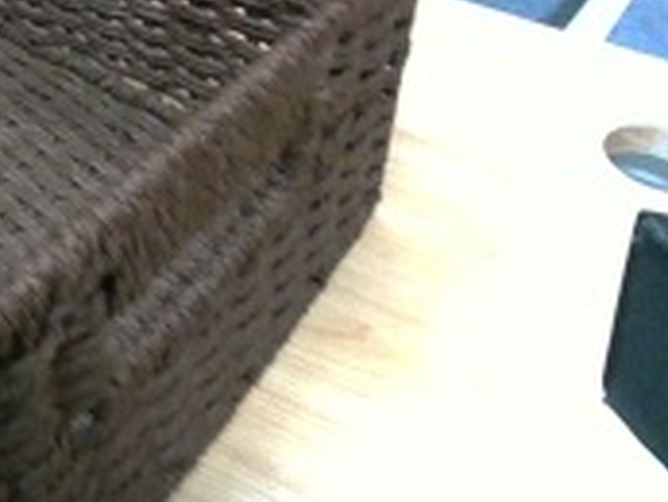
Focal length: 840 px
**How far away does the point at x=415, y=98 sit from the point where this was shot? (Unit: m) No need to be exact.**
About 0.41 m

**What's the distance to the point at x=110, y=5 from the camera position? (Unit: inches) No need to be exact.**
About 14 in

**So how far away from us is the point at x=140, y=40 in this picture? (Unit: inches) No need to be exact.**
About 14 in

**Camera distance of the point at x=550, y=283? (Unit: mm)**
About 328 mm

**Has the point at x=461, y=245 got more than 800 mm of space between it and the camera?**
No

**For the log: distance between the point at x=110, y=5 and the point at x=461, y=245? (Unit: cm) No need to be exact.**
About 18 cm

